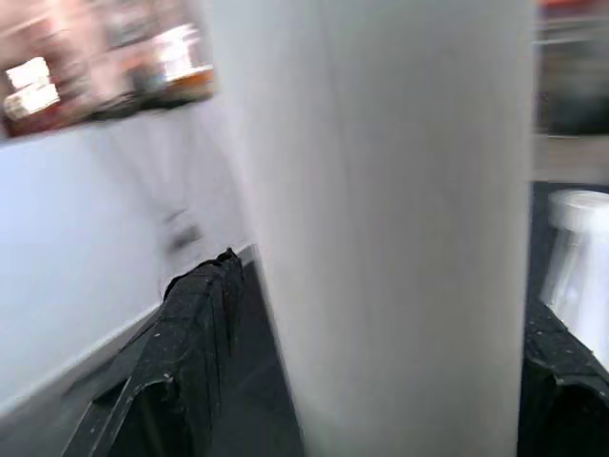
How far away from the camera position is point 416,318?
5.4cm

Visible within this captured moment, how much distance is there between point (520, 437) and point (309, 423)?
0.122 ft

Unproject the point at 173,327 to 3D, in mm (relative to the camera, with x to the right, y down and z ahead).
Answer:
(-24, 18, 68)

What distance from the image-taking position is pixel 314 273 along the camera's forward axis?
56 millimetres

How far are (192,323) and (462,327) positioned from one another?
0.046m

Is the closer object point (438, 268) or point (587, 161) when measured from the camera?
point (438, 268)

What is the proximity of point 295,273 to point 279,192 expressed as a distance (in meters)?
0.012

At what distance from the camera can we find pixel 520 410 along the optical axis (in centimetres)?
6.5

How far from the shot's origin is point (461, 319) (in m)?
0.055

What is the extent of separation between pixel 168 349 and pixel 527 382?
5.9cm

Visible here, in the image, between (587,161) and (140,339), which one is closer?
(140,339)

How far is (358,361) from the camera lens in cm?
5.8

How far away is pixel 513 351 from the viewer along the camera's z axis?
0.201 ft

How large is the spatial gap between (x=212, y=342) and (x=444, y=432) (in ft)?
0.142

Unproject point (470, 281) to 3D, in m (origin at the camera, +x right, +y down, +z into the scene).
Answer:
(0.023, 0.008, 0.054)

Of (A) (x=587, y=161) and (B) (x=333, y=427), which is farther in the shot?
(A) (x=587, y=161)

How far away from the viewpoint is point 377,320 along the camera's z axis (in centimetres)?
5.5

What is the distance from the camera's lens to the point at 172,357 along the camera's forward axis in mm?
63

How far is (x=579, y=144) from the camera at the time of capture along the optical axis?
2.912ft

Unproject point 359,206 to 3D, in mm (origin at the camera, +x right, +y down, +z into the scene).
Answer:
(7, -3, 51)

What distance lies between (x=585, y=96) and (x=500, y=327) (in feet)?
3.415
